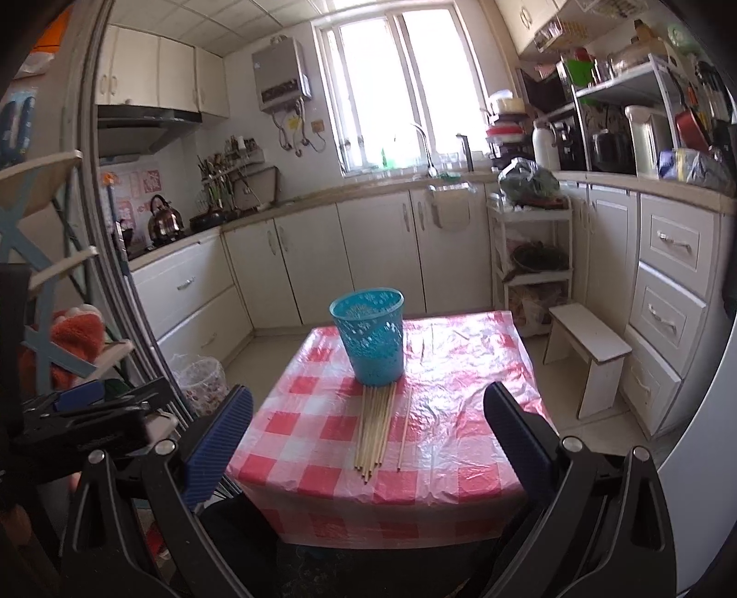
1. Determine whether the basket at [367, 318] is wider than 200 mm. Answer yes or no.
No
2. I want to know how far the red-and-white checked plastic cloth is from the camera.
297 mm
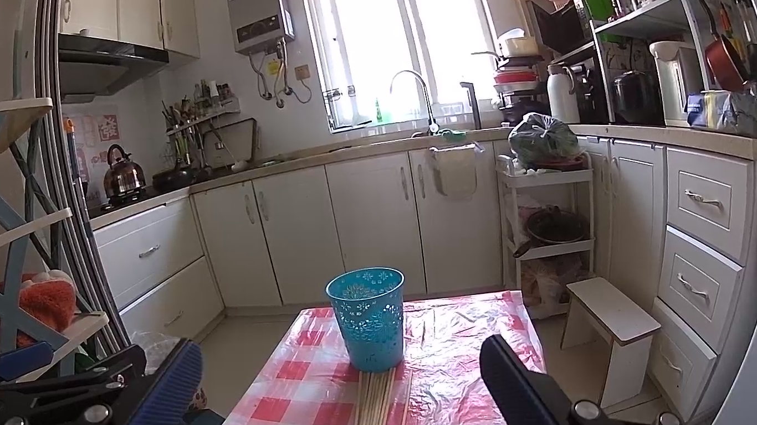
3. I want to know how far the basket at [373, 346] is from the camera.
560 mm
